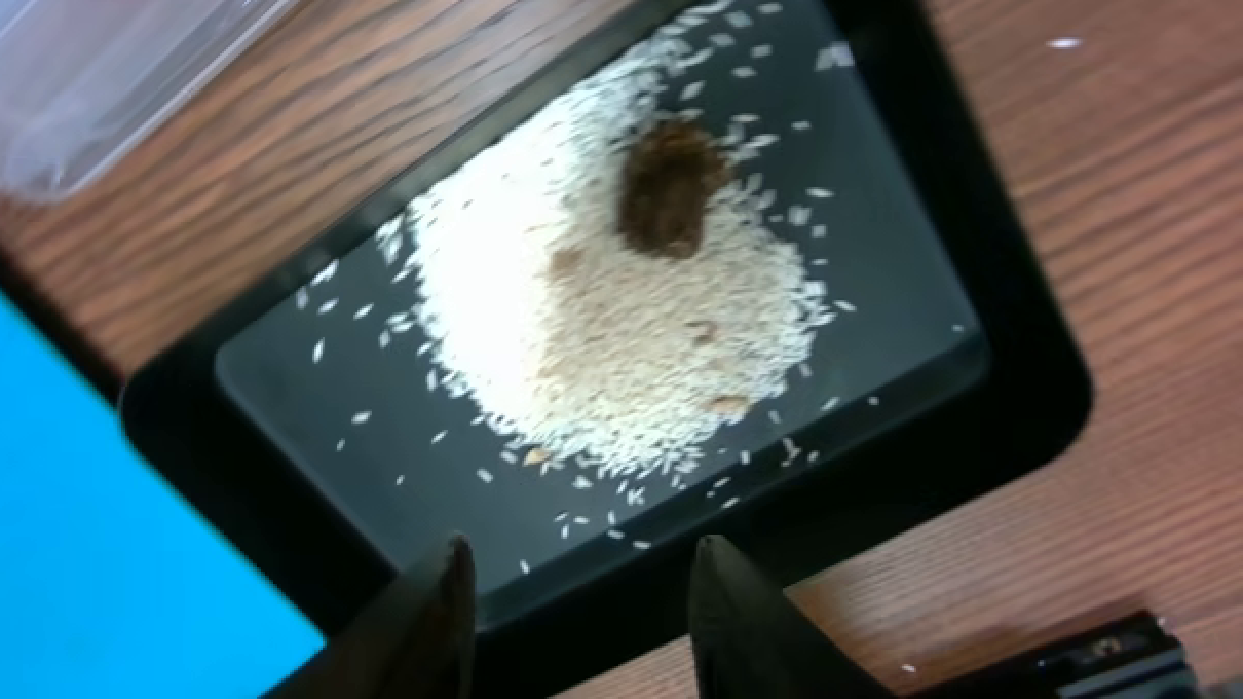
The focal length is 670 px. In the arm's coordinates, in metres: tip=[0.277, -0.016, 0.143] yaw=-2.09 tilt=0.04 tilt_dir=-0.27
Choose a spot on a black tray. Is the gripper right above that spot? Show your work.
Black tray: at (976, 381)
Spot straight below the gripper: (587, 270)
Offset right in the picture ≈ 0.142 m
Offset up in the picture ≈ -0.040 m
Picture right, in the arm's axes = (cos(yaw), sin(yaw)) = (cos(-2.09), sin(-2.09)) = (-0.496, -0.868)
Picture up, in the arm's axes = (-sin(yaw), cos(yaw)) = (0.868, -0.496)
Move = offset right * picture right + offset up * picture up = 0.142 * (-0.496, -0.868) + (-0.040) * (0.868, -0.496) = (-0.105, -0.103) m
Target = tip + move = (0.277, -0.016) + (-0.105, -0.103) = (0.172, -0.119) m
Distance to move = sqrt((-0.105)^2 + (-0.103)^2) = 0.147 m
Lined up (within 0.02 m)? 0.147 >= 0.02, so no
